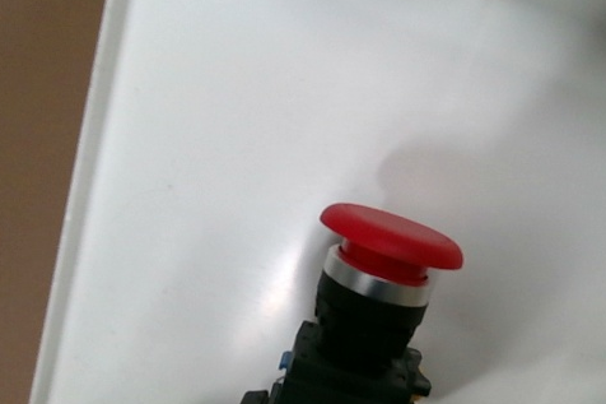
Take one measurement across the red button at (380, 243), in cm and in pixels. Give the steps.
Actual size ≈ 3.5 cm
Edge pixels: (325, 225), (456, 268)
Apparent size = √((456 - 325)² + (268 - 225)²) = 138 px
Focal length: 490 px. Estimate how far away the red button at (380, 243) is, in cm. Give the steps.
Depth = focal length × actual size / apparent size = 490 × 3.5 / 138 = 12.4 cm
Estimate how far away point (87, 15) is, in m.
0.309
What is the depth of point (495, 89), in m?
0.150
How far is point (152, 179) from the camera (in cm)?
17.4
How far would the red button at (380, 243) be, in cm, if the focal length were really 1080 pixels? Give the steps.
Depth = focal length × actual size / apparent size = 1080 × 3.5 / 138 = 27.4 cm
